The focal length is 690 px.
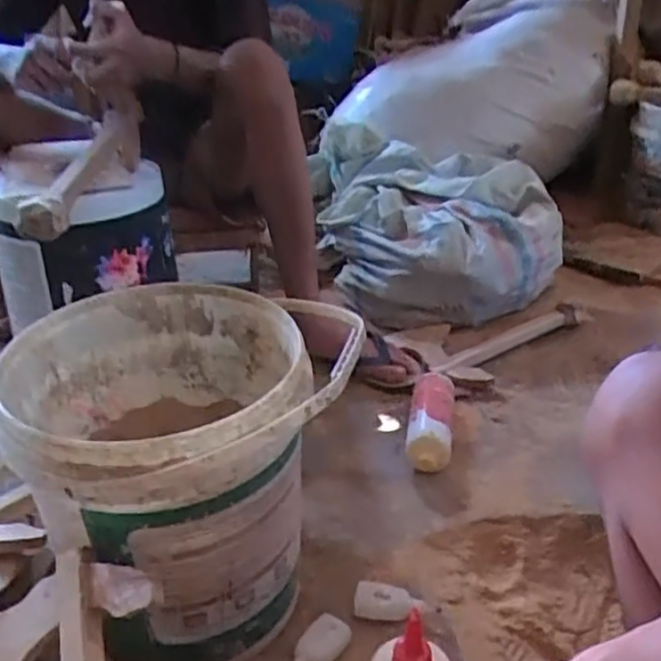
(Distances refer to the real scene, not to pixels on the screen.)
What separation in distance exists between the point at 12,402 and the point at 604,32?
1.807m

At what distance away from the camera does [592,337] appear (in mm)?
1357

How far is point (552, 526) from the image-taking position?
36.74 inches

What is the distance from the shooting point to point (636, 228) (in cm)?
170.0

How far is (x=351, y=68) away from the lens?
7.691 feet

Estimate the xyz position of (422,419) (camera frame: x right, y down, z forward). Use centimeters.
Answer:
(13.7, 13.2, 103.0)

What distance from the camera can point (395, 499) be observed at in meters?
0.971

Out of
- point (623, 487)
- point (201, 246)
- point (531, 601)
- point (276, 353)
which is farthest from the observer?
point (201, 246)

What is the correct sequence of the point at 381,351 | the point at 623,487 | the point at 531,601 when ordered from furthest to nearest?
1. the point at 381,351
2. the point at 531,601
3. the point at 623,487

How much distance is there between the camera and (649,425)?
44.9 centimetres

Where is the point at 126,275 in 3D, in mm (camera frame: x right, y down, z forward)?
(-303, -82, 1033)

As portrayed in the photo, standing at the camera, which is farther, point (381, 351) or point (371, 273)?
point (371, 273)

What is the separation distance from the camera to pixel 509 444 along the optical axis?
1091mm

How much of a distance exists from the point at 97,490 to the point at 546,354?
957 millimetres

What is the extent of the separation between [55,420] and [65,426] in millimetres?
25

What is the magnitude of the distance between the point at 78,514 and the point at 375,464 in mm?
525

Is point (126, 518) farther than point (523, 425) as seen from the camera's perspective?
No

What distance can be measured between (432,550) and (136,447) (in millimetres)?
480

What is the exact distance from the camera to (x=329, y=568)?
848 mm

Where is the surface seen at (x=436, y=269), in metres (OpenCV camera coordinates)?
(0.206, -0.118, 1.343)

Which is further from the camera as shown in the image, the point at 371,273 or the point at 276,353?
the point at 371,273

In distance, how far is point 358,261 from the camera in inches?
56.32

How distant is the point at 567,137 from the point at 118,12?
1.201 m
